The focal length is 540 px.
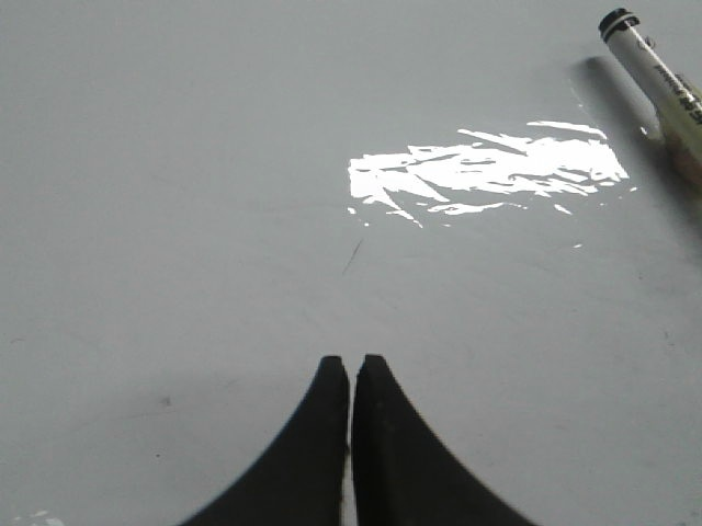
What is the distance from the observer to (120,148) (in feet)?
0.765

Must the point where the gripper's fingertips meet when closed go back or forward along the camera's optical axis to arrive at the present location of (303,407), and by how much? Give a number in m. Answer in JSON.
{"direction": "back", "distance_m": 0.027}

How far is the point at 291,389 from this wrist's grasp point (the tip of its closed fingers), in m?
0.083

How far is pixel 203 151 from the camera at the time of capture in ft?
0.763

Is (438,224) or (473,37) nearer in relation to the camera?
(438,224)

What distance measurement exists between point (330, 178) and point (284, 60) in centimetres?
6.5

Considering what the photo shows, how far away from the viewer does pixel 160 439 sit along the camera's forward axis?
187 millimetres

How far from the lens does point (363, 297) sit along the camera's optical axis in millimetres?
207

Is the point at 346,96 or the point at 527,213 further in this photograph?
the point at 346,96

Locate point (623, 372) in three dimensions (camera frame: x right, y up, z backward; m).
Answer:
(0.097, -0.047, -0.194)

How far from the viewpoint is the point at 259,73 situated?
0.248 meters

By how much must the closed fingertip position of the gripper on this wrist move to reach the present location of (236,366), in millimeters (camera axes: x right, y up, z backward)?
(-41, -13, -80)

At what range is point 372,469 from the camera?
0.081 m

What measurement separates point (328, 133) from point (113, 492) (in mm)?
158

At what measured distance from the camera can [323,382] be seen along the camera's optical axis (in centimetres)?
9.8

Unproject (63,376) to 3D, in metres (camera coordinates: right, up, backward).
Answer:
(-0.104, -0.049, -0.196)

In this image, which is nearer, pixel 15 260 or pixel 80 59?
pixel 15 260

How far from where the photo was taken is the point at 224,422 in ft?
0.621

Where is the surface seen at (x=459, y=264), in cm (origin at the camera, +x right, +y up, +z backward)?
(4.2, -0.9, -21.2)

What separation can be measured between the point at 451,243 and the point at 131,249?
5.01 inches

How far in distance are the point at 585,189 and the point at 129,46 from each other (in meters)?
0.213

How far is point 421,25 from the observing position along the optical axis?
0.257 meters

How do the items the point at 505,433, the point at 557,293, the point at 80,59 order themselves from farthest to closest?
1. the point at 80,59
2. the point at 557,293
3. the point at 505,433

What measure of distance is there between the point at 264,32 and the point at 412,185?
4.15 inches

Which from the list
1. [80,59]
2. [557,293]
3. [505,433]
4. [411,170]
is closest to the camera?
[505,433]

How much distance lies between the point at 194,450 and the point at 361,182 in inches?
4.71

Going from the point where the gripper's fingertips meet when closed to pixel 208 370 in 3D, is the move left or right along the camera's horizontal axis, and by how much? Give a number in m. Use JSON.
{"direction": "left", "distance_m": 0.051}
